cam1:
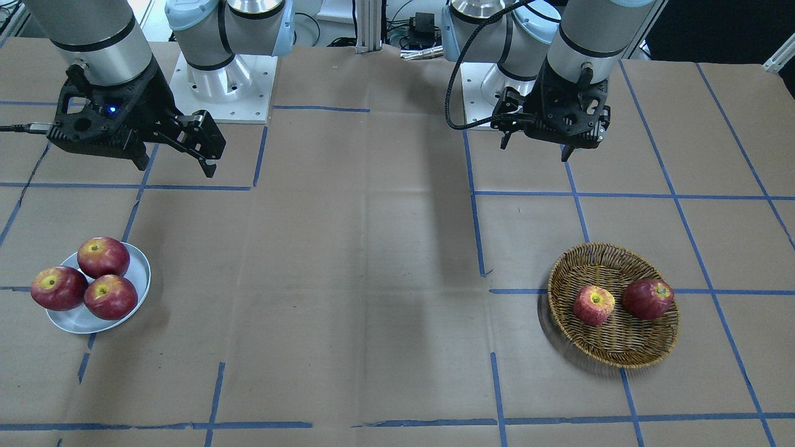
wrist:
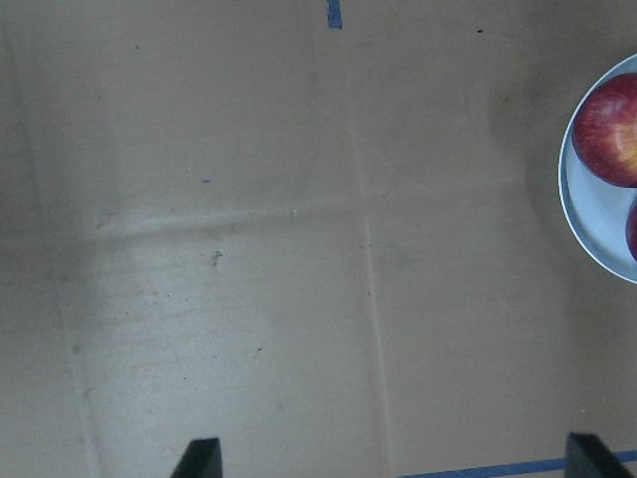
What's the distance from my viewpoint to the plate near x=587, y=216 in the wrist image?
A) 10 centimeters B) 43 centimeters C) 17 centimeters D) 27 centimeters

B

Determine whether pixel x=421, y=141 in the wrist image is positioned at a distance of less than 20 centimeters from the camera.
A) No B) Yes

A

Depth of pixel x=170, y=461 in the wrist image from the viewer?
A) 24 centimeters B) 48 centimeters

B

